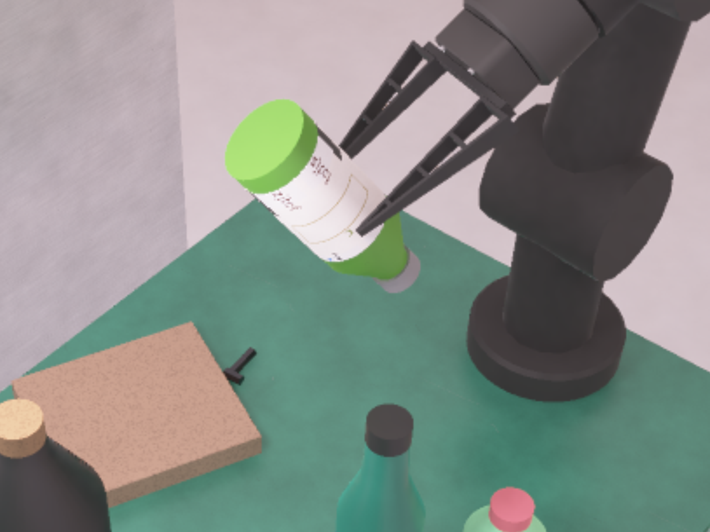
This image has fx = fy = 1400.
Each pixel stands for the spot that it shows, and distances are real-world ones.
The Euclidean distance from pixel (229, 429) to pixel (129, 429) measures 8 centimeters.
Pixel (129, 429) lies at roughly 114 centimeters from the camera.
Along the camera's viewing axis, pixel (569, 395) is 120 centimeters out.
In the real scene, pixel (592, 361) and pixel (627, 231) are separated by 14 centimeters, point to point.
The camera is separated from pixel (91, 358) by 119 centimeters.
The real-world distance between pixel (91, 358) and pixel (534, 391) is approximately 38 centimeters.
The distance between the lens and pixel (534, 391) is 120 centimeters.
